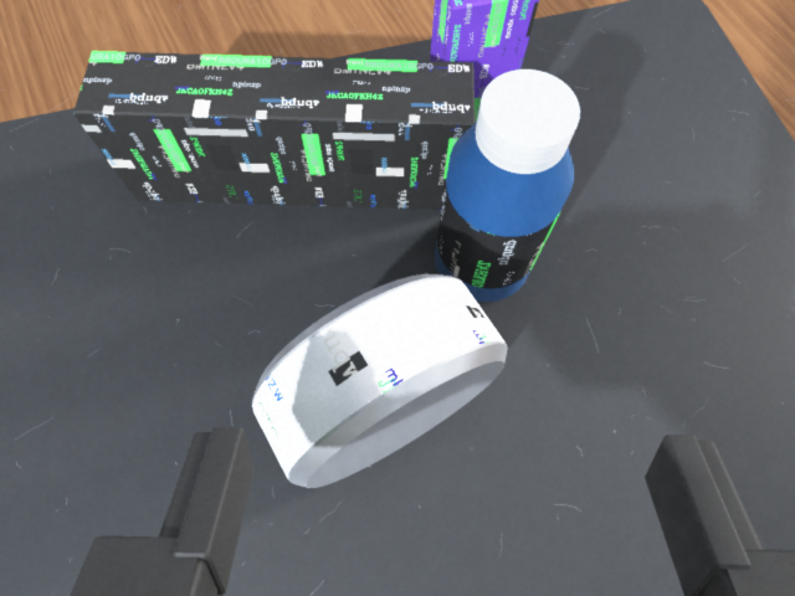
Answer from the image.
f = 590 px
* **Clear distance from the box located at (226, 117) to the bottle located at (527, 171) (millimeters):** 5 mm
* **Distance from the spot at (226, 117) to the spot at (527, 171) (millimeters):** 117 mm
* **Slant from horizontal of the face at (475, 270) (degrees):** 90°
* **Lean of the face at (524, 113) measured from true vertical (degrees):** 90°
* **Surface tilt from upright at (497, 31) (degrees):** 0°
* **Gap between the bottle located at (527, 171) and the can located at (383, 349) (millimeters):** 18 mm
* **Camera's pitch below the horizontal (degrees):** 67°
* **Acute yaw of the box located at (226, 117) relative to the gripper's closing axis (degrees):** 1°
